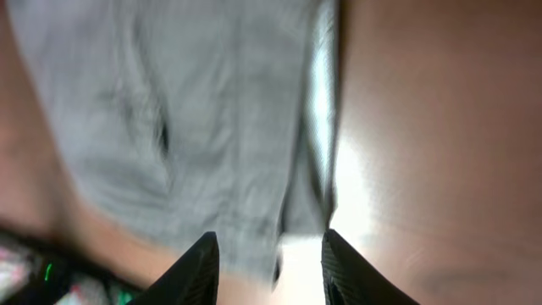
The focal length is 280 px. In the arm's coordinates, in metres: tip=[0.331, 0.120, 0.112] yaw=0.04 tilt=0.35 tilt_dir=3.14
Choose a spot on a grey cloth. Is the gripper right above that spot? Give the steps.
Grey cloth: pixel (168, 76)
Going straight down, the gripper lands at: (327, 134)
Offset right in the picture: about -0.138 m
Offset up in the picture: about 0.035 m
Picture right, in the arm's axes = (cos(yaw), sin(yaw)) = (cos(0.04), sin(0.04)) = (0.999, 0.040)
Picture up, in the arm's axes = (-sin(yaw), cos(yaw)) = (-0.040, 0.999)
Move = offset right * picture right + offset up * picture up = -0.138 * (0.999, 0.040) + 0.035 * (-0.040, 0.999) = (-0.139, 0.029) m
Target = tip + move = (0.331, 0.120) + (-0.139, 0.029) = (0.192, 0.149) m
Length of the move = sqrt((-0.139)^2 + 0.029^2) = 0.142 m
Lined up (within 0.02 m)? 0.142 >= 0.02, so no
